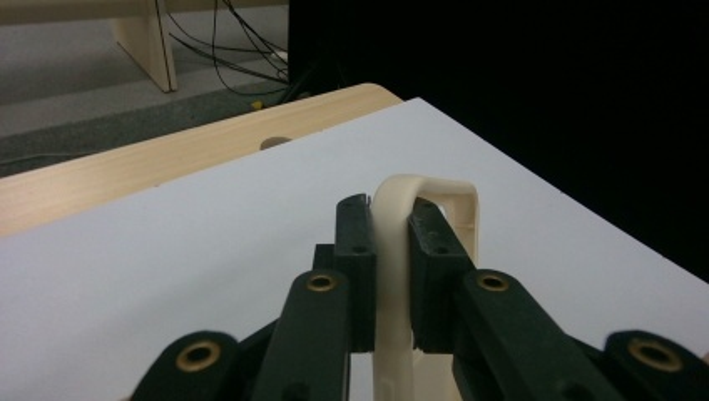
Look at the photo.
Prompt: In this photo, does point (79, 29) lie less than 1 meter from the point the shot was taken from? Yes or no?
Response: No

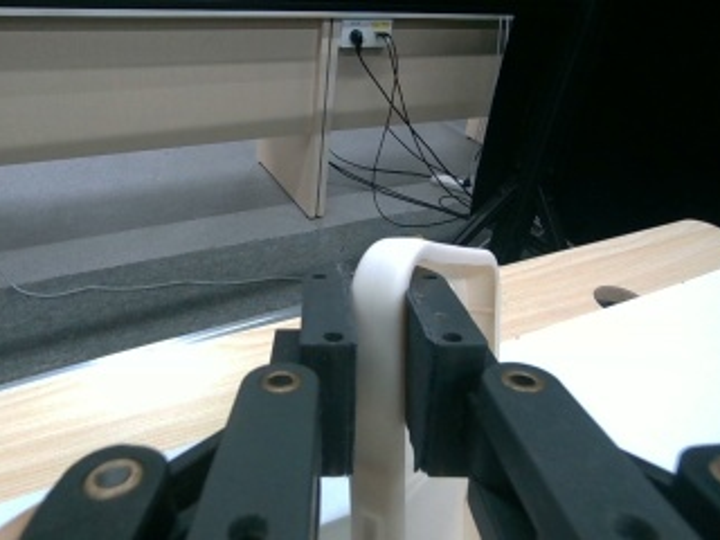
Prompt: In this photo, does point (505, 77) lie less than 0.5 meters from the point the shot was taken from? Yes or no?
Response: No

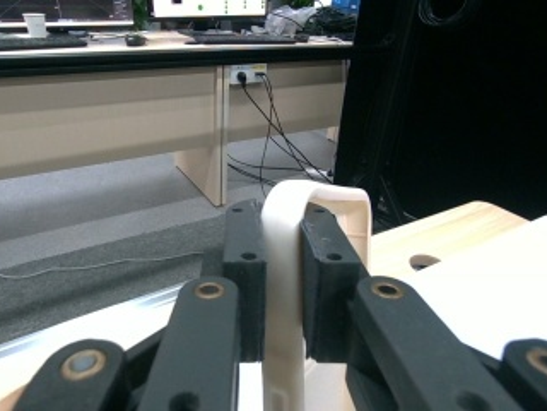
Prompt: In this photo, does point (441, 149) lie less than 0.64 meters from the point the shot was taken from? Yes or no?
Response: No

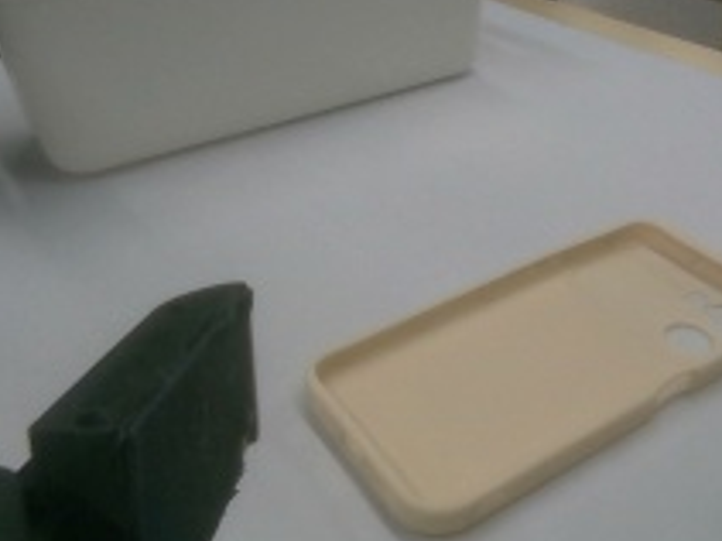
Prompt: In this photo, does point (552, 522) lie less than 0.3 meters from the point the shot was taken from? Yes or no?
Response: Yes

